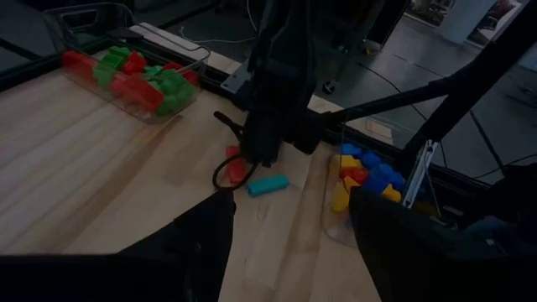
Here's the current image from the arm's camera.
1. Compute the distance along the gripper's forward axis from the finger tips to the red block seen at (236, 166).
The red block seen at (236, 166) lies ahead of the gripper tips, along the gripper axis, by 33.7 centimeters.
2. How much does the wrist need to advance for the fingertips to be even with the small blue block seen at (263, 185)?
Counting only the direction the gripper points, the small blue block seen at (263, 185) is ahead of the jaw tips by 31.0 centimeters.
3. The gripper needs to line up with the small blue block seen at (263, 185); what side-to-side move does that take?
The lateral move that lines the hand up with the small blue block seen at (263, 185) is 2.2 centimeters left.
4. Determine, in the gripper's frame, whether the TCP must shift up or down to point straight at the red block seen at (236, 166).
For pointing at the red block seen at (236, 166), the required vertical shift in the gripper frame is down.
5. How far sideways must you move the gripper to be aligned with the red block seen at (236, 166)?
I need to move sideways to line up with the red block seen at (236, 166), and the move is 7.1 centimeters left.
